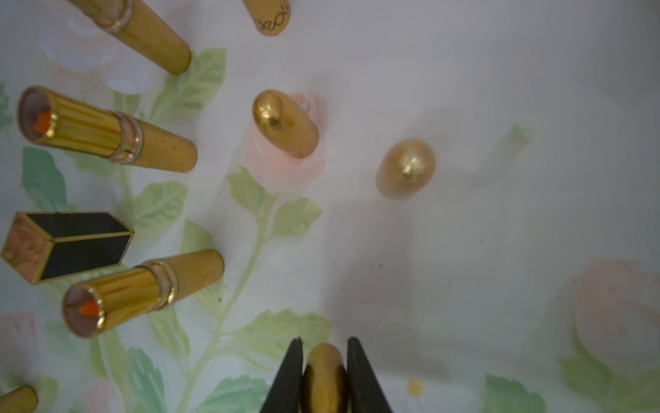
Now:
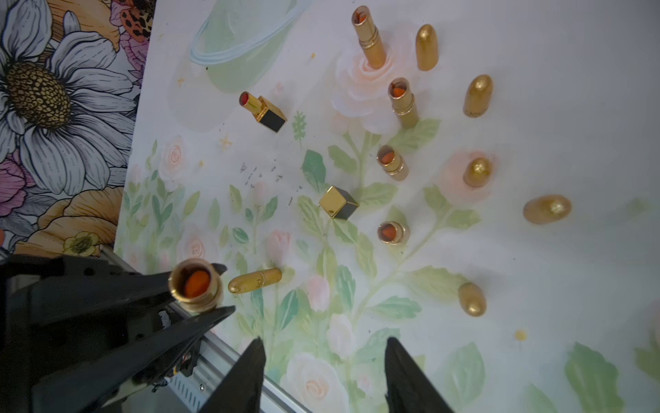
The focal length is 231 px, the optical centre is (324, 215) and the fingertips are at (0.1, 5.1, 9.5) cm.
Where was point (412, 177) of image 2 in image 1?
[205, 162]
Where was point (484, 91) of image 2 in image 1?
out of view
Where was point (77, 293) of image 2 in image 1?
out of view
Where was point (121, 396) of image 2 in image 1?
out of view
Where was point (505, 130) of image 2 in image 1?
[321, 48]
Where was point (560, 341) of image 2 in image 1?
[468, 381]
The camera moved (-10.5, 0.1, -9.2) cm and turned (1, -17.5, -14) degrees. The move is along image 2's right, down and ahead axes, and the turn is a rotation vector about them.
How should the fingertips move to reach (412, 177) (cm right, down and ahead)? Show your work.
In image 1: (205, 162)
Lens distortion: small
Corrected for the turn = (205, 162) rotated by (-1, 17.5, 14) degrees = (298, 154)
Disparity in x = 298 - 412 = -114 px
Pixels from centre = 298 - 324 = -26 px
Depth = (focal length · move right - pixels from centre · move ahead) / disparity = (231 · (-10.5) - (-26) · (-9.2)) / (-114) = (-2425.5 - 239.2) / (-114) = -2664.7 / (-114) = 23.4 cm
Right of the camera ≈ 8.9 cm
Down from the camera ≈ -3.6 cm
Offset = (right, down, depth) - fingertips = (8.9, -3.6, 23.4) - (0.1, 5.1, 9.5) = (8.8, -8.7, 13.9) cm
Is that point where the fingertips would close? no
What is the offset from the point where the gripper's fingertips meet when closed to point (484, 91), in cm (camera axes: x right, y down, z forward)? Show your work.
In image 1: out of view, so can't triangulate
Depth by eye ≈ 18.0 cm
Right of the camera ≈ 12.5 cm
Down from the camera ≈ -9.0 cm
Offset = (right, down, depth) - fingertips = (12.5, -9.0, 18.0) - (0.1, 5.1, 9.5) = (12.4, -14.1, 8.5) cm
Is that point where the fingertips would close? no
